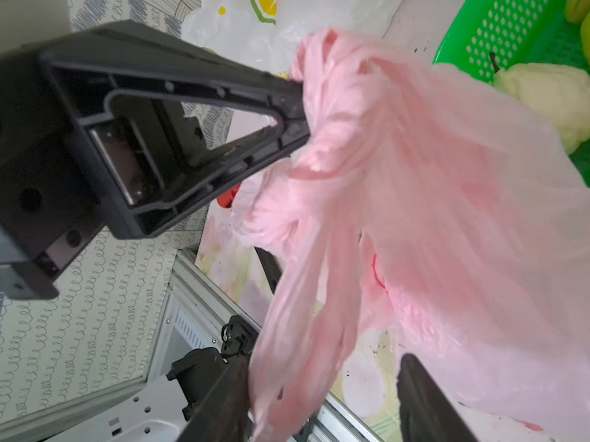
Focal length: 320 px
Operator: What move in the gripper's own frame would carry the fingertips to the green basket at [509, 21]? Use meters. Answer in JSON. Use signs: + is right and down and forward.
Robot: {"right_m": 0.168, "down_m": -0.088, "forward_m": 0.258}
